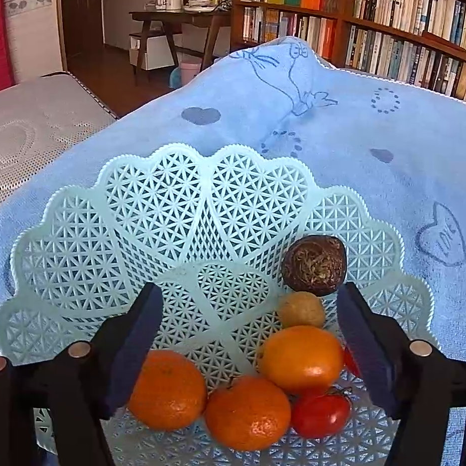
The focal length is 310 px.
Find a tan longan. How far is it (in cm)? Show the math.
Pixel: (301, 310)
Opposite edges: (277, 310), (324, 309)
Apparent size = sqrt((324 - 277)^2 + (310 - 309)^2) = 47 px
Real size ≈ 2.7 cm
Distance from the camera = focal length * real size / apparent size = 310 * 2.7 / 47 = 17.8 cm
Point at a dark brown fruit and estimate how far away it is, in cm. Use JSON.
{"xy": [314, 264], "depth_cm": 17.6}
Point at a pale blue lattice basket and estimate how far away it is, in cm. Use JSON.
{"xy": [130, 232], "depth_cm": 18.7}
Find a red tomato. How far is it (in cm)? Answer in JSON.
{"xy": [321, 414], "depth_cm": 10.9}
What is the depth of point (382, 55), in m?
1.197
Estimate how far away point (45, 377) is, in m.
0.061
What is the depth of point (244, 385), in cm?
11.9
